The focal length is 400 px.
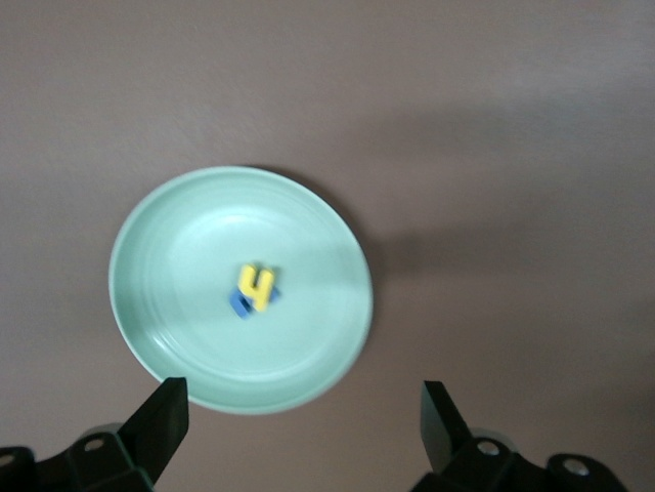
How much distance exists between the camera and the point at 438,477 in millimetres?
87

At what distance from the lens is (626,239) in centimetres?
30.9

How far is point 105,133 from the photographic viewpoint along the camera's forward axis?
0.30 m

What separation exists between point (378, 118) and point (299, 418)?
26.6cm

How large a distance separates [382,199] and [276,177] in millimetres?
83

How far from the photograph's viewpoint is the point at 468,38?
274mm

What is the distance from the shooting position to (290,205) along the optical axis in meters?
0.29

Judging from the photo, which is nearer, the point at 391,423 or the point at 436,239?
the point at 436,239

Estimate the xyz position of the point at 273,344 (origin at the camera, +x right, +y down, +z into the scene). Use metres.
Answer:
(-0.048, 0.079, 0.331)

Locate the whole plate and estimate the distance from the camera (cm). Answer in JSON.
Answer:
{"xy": [164, 306], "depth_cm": 32.3}

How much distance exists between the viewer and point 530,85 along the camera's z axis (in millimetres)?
281

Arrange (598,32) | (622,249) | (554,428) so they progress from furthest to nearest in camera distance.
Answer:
1. (554,428)
2. (622,249)
3. (598,32)

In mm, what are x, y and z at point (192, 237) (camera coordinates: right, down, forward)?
(-108, -10, 309)

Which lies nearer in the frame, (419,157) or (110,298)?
(419,157)

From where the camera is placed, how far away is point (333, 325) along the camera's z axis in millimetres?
320

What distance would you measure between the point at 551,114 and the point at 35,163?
0.39m

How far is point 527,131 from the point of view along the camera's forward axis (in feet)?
0.95

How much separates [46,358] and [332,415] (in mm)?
258
